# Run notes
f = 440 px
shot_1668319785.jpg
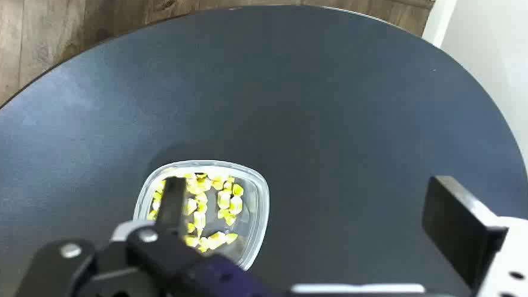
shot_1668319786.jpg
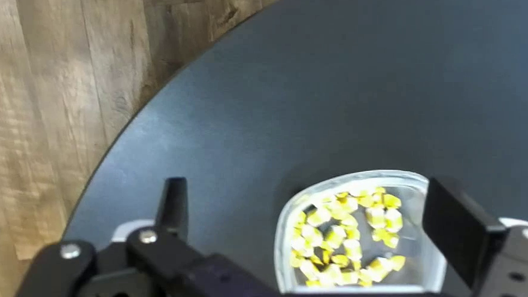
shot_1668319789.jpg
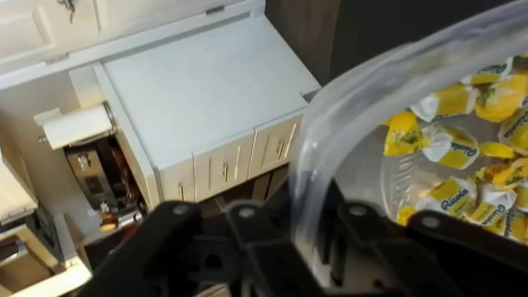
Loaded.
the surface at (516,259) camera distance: 10.9 centimetres
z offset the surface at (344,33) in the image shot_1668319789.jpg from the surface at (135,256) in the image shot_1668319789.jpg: 41.5 centimetres
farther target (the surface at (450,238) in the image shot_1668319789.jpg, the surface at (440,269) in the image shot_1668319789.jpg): the surface at (450,238) in the image shot_1668319789.jpg
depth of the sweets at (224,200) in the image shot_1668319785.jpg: 60.0 centimetres
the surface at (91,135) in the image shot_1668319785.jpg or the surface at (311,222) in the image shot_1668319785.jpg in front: the surface at (91,135) in the image shot_1668319785.jpg
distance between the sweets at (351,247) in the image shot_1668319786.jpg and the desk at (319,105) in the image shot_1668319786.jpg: 16.8 centimetres
